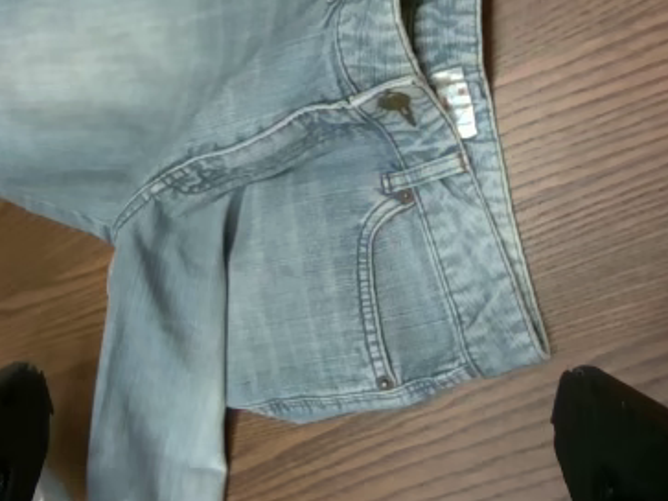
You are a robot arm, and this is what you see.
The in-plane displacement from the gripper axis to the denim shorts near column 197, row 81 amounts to 7.9 cm to the left and 4.9 cm down.
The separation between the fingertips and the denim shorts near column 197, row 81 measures 37.5 cm.
